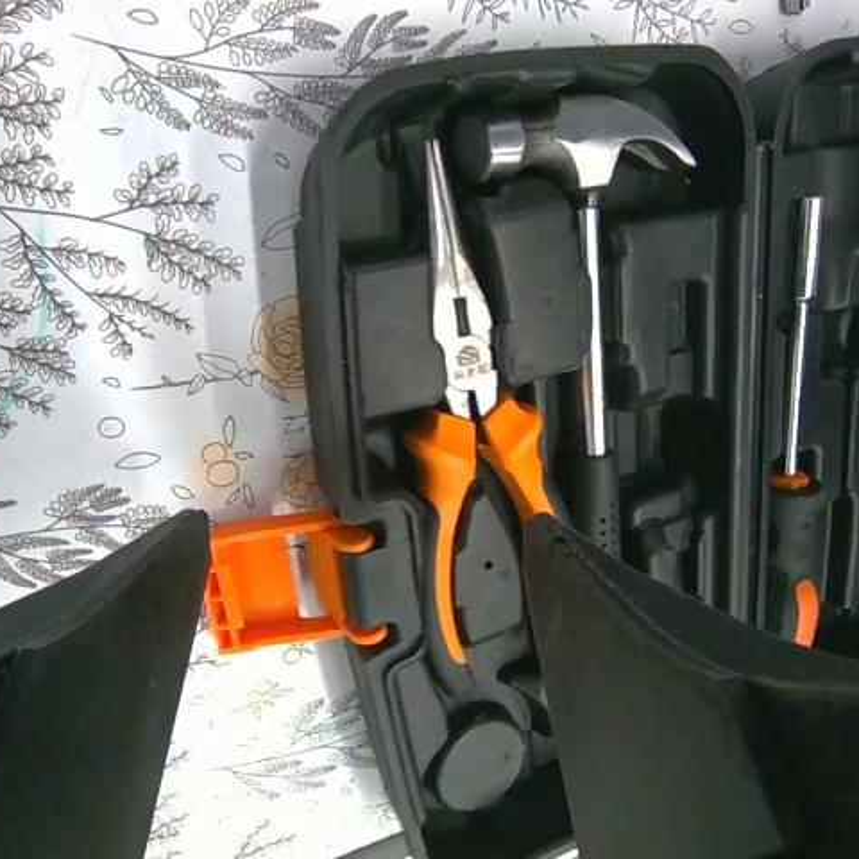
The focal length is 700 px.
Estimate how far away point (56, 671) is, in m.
0.078
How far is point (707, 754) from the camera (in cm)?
6.6
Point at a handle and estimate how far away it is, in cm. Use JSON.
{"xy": [596, 510], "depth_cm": 22.7}
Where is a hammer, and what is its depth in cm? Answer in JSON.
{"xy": [573, 142], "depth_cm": 18.8}
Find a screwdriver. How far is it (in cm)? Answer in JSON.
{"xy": [795, 493], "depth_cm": 26.2}
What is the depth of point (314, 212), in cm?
16.3
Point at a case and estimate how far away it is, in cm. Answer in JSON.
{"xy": [847, 124], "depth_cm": 25.5}
